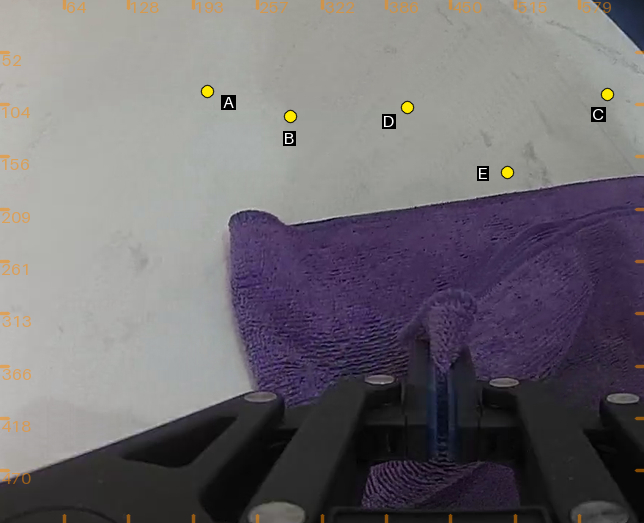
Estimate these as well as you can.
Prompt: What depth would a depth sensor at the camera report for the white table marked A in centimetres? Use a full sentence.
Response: The white table marked A sits 28.8 cm from the camera.

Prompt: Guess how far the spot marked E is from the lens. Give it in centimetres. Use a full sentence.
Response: Measured from the camera, the spot marked E is 29.6 cm away.

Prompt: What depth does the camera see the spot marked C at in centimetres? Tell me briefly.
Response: The spot marked C sits 37.8 cm from the camera.

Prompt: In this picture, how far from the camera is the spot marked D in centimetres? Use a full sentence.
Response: Relative to the camera, the spot marked D sits at a depth of 31.2 cm.

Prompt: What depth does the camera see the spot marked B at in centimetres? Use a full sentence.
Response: The scene depth at the spot marked B is 28.8 cm.

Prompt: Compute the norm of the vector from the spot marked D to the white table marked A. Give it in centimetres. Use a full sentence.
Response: The 3D distance between the spot marked D and the white table marked A comes to 11.7 cm.

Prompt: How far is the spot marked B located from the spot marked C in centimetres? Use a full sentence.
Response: The distance of the spot marked B from the spot marked C is about 26.2 cm.

